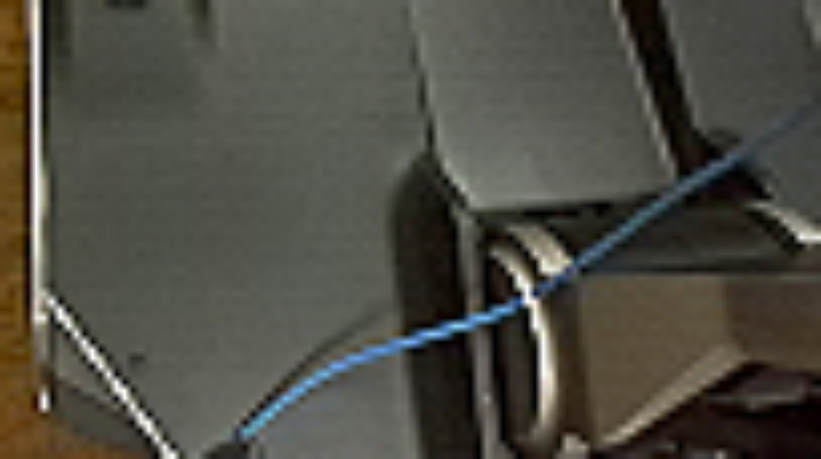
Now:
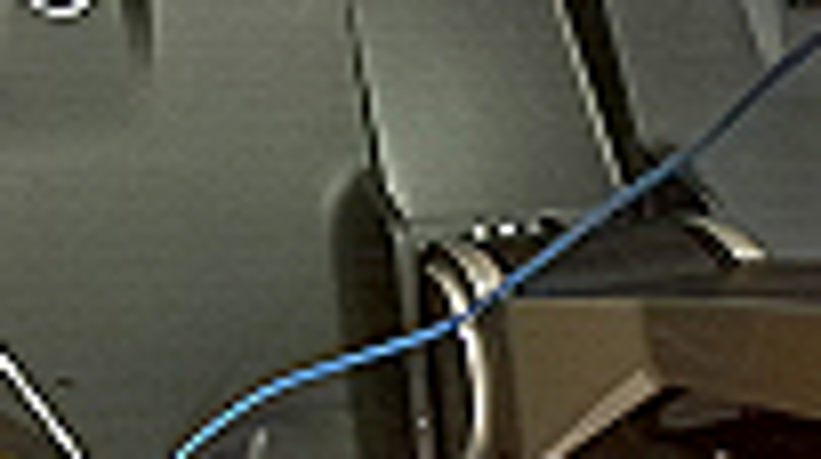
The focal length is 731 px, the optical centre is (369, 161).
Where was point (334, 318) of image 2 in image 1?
[395, 296]
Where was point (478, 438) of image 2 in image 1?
[544, 415]
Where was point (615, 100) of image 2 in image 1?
[672, 93]
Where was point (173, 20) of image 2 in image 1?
[235, 6]
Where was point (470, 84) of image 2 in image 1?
[524, 70]
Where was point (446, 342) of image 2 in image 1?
[513, 320]
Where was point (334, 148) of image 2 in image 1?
[392, 133]
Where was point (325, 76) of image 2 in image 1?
[384, 61]
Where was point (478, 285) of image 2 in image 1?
[543, 267]
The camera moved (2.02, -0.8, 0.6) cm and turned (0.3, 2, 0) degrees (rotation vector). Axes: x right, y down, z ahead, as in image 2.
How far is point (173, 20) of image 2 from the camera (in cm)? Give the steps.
Same point in image 1: (235, 6)
Lens distortion: small
Without the rotation = (235, 6) rotated by (-0.3, -2, 0) degrees = (209, 9)
Parallax in x = 209 - 173 = 36 px
Pixels from centre = 209 - 369 = -160 px
Depth = (focal length · move right - pixels from centre · move ahead) / parallax = (731 · 2.02 - (-160) · 0.6) / 36 = (1476.62 - (-96)) / 36 = 1572.62 / 36 = 43.7 cm
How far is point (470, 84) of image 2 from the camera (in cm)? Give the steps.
Same point in image 1: (524, 70)
Lens distortion: small
Without the rotation = (524, 70) rotated by (-0.3, -2, 0) degrees = (497, 74)
Parallax in x = 497 - 470 = 27 px
Pixels from centre = 497 - 369 = 128 px
Depth = (focal length · move right - pixels from centre · move ahead) / parallax = (731 · 2.02 - 128 · 0.6) / 27 = (1476.62 - 76.8) / 27 = 1399.82 / 27 = 51.8 cm
